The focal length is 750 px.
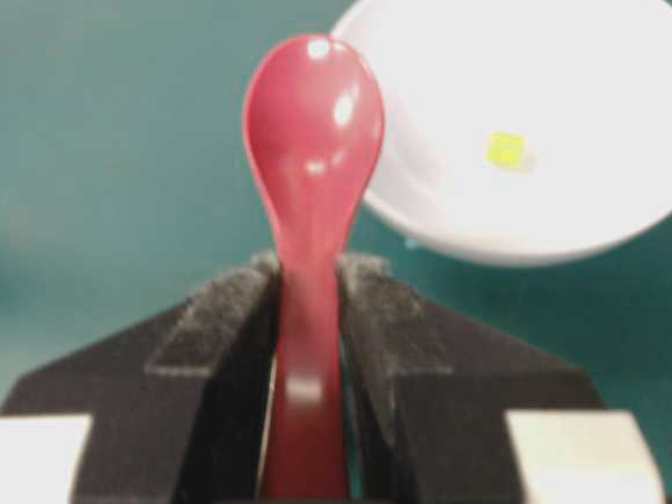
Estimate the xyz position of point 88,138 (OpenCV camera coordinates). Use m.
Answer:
(-0.127, -0.058, 0.384)

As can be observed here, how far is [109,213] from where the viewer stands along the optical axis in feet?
1.17

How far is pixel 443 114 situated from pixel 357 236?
0.07 meters

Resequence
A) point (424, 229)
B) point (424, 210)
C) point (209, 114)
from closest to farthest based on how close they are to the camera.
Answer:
point (424, 229)
point (424, 210)
point (209, 114)

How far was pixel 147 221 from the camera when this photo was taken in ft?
1.16

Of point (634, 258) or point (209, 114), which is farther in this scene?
point (209, 114)

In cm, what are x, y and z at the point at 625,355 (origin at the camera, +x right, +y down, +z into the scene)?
(11.7, 4.2, 30.6)

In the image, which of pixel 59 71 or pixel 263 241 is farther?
pixel 59 71

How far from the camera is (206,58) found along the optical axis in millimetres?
411

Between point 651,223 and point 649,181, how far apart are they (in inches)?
1.73

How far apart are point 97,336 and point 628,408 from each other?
0.22m

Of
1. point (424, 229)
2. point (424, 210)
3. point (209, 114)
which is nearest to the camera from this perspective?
point (424, 229)

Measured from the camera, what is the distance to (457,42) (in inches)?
13.87

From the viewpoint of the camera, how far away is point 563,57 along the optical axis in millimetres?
345

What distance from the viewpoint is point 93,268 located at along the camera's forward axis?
1.122 feet

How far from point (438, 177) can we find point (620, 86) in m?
0.09

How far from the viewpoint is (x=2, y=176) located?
1.225 ft

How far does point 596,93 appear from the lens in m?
0.34

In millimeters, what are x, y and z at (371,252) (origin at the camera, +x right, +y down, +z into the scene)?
(16, 0, 339)

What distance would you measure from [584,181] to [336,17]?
17.7 centimetres

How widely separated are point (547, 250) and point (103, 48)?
0.937 feet

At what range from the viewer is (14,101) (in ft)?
1.32

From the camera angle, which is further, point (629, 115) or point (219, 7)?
point (219, 7)
